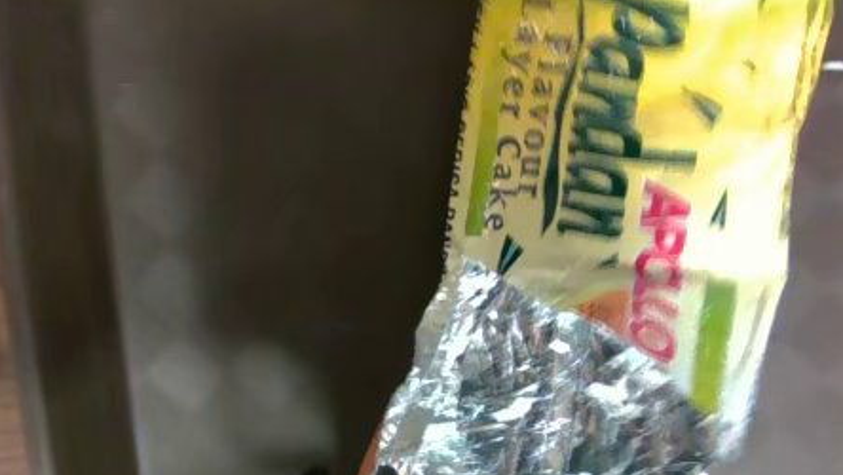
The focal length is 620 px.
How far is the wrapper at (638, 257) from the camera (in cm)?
9.3
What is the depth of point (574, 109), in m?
0.092
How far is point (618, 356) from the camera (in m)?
0.092
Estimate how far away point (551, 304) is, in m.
0.093
